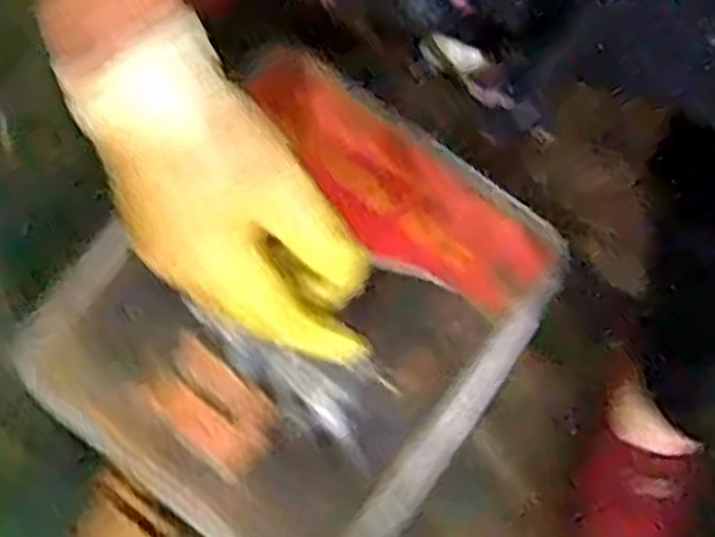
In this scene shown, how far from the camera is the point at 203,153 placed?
32.0cm

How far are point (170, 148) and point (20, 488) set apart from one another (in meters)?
0.567

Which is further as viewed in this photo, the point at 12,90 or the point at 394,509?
the point at 12,90

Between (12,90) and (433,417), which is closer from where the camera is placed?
(433,417)

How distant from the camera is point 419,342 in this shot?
2.178 feet

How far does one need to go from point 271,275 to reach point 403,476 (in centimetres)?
35.2

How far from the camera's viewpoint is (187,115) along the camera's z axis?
315mm

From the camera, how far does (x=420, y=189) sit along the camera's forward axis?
0.665m

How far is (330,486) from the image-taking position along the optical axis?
2.193ft

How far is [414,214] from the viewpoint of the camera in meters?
0.660

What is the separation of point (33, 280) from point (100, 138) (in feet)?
1.758

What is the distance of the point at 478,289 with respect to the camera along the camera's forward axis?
660mm

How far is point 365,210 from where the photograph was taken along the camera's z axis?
660 mm

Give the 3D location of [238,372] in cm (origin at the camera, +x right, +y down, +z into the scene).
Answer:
(-9.1, 7.8, 67.6)

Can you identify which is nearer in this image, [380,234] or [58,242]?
[380,234]

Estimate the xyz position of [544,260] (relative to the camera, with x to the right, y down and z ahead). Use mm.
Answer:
(142, -8, 661)

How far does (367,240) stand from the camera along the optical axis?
656 mm

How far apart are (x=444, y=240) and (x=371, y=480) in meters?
0.187

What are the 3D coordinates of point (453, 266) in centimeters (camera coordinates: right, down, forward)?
(7.3, -0.3, 65.9)

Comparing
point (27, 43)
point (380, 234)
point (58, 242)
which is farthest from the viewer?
point (58, 242)

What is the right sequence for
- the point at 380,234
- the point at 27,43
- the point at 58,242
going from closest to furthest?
the point at 380,234, the point at 27,43, the point at 58,242

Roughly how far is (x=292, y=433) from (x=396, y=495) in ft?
0.292

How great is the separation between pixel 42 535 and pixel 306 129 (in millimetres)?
419
